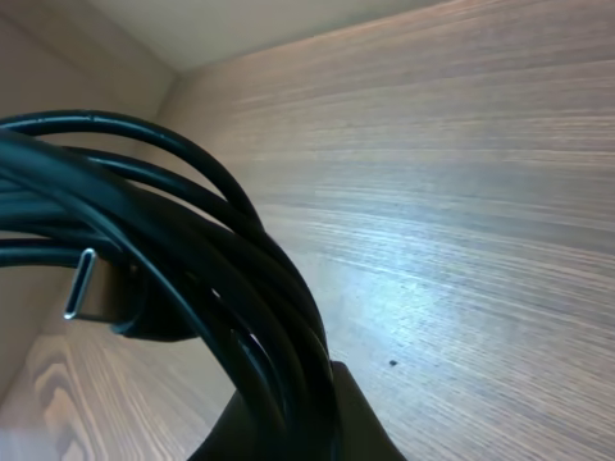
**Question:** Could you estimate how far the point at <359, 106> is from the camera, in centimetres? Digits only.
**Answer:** 43.1

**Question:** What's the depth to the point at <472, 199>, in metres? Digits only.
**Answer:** 0.303

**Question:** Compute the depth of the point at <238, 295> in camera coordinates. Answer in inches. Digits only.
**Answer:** 2.8

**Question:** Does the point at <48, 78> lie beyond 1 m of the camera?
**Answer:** Nope.

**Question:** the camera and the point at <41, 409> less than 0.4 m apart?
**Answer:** Nope.

